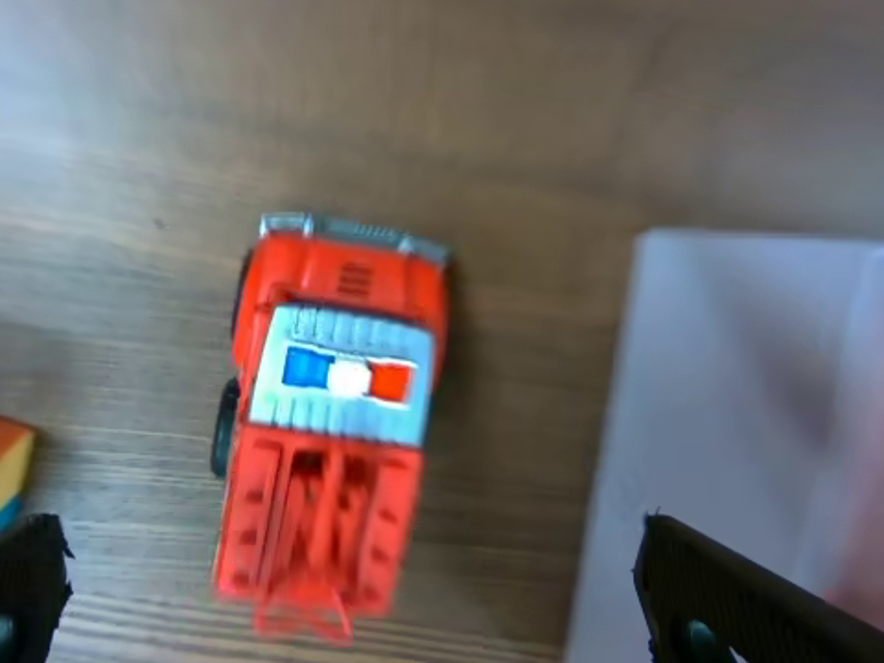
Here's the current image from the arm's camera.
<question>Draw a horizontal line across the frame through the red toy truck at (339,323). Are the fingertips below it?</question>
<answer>Yes</answer>
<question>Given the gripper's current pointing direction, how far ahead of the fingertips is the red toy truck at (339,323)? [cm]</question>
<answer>Approximately 5.8 cm</answer>
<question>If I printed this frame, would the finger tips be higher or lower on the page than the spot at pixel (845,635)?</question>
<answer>Higher</answer>
